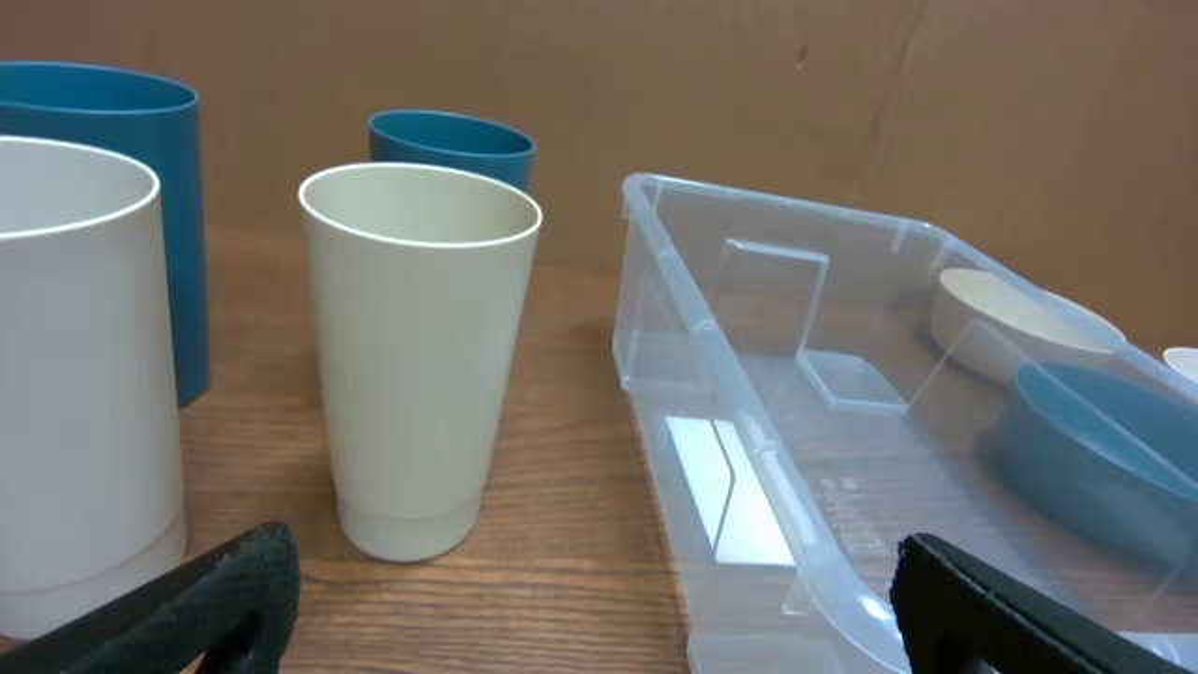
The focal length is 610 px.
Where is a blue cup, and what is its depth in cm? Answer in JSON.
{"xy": [446, 130], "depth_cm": 35.4}
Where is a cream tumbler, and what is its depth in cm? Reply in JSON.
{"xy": [435, 223], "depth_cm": 26.9}
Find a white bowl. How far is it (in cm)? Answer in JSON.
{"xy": [1000, 328], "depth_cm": 42.4}
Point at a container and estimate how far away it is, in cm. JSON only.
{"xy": [830, 431], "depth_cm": 44.7}
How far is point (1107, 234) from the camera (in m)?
0.690
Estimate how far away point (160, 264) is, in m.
0.202
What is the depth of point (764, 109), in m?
0.566
